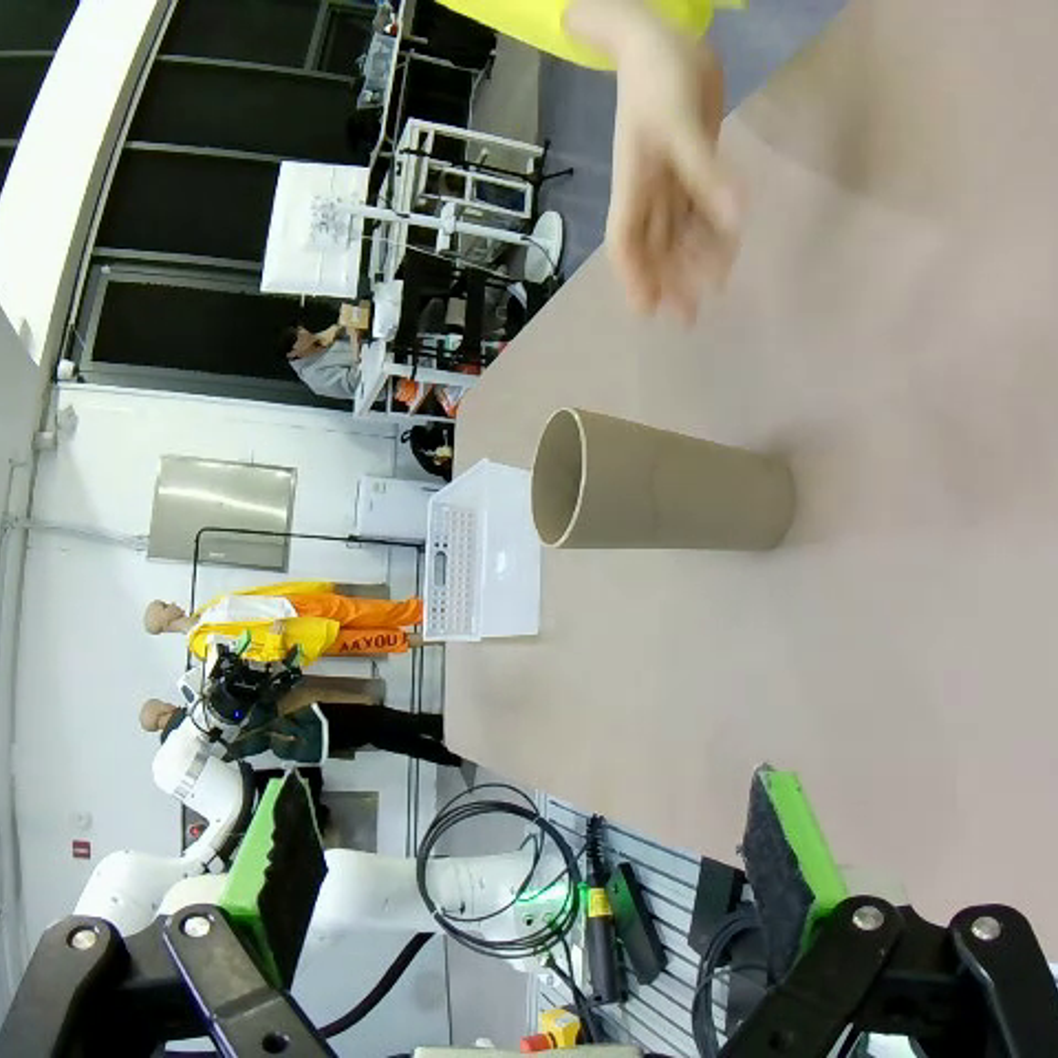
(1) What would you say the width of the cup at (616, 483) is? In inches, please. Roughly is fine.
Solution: 3 in
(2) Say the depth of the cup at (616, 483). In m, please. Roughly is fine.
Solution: Depth: 0.45 m.
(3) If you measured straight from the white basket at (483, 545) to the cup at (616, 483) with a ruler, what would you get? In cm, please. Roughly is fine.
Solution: Around 63 cm, point to point.
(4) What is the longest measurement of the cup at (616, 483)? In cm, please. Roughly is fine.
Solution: That's around 17 cm.
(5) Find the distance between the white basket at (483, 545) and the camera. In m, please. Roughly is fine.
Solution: I'd estimate 1.07 m.
